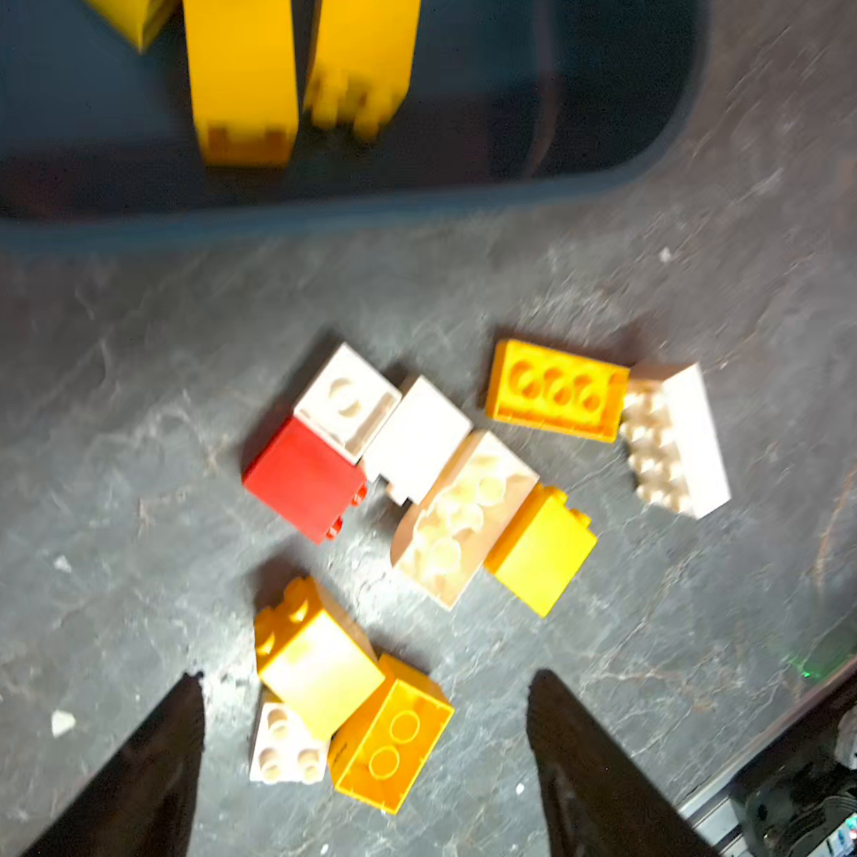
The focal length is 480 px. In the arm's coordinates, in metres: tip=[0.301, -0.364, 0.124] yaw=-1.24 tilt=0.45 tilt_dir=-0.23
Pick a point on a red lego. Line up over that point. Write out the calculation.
Red lego: pixel (308, 483)
Spot straight below the gripper: (294, 532)
Error right in the image ~ 0.003 m
Error up in the image ~ 0.022 m
Image right, in the arm's axes = (cos(yaw), sin(yaw)) = (cos(-1.24), sin(-1.24)) = (0.325, -0.946)
Image up, in the arm's axes = (-sin(yaw), cos(yaw)) = (0.946, 0.325)
Move = error right * image right + error up * image up = 0.003 * (0.325, -0.946) + 0.022 * (0.946, 0.325) = (0.022, 0.004) m
New position = tip + move = (0.301, -0.364) + (0.022, 0.004) = (0.323, -0.360) m
Length of the move = sqrt(0.022**2 + 0.004**2) = 0.022 m
Lined up to begin with (within 0.02 m)? 0.022 >= 0.02, so no
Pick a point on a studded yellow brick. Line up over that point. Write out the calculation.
Studded yellow brick: pixel (317, 668)
Spot straight below the gripper: (294, 532)
Error right in the image ~ 0.004 m
Error up in the image ~ -0.041 m
Image right, in the arm's axes = (cos(yaw), sin(yaw)) = (cos(-1.24), sin(-1.24)) = (0.325, -0.946)
Image up, in the arm's axes = (-sin(yaw), cos(yaw)) = (0.946, 0.325)
Move = error right * image right + error up * image up = 0.004 * (0.325, -0.946) + (-0.041) * (0.946, 0.325) = (-0.037, -0.017) m
New position = tip + move = (0.301, -0.364) + (-0.037, -0.017) = (0.264, -0.381) m
Length of the move = sqrt((-0.037)**2 + (-0.017)**2) = 0.041 m
Lined up to begin with (within 0.02 m)? 0.041 >= 0.02, so no
